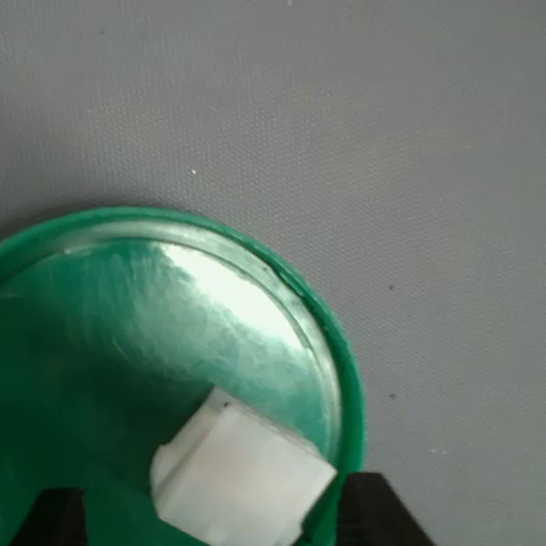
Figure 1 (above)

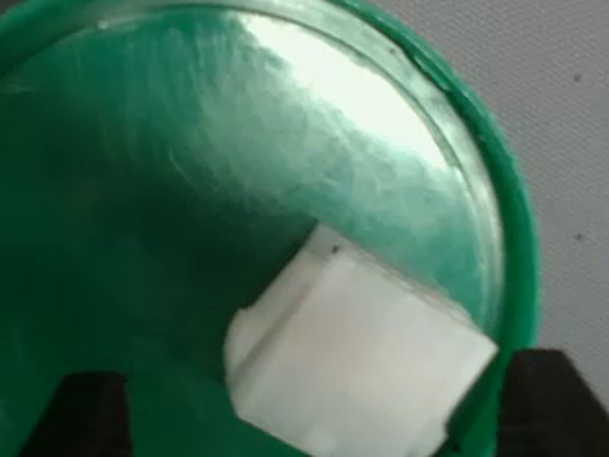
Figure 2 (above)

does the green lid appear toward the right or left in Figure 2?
Left.

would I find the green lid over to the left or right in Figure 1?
Left.

